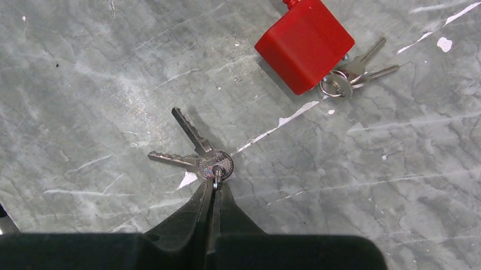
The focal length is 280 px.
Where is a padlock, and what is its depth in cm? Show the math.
Location: (303, 46)
Edge pixels: (281, 18), (329, 71)
Size in the image = √((329 − 281)² + (71 − 18)²) = 72 px
Actual size ≈ 3.0 cm
Depth = focal length × actual size ÷ size in the image = 280 × 3.0 ÷ 72 = 11.7 cm
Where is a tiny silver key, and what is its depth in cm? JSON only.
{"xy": [369, 77], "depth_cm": 13.5}
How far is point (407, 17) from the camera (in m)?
0.133
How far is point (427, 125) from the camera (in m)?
0.139
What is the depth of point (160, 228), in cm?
8.4
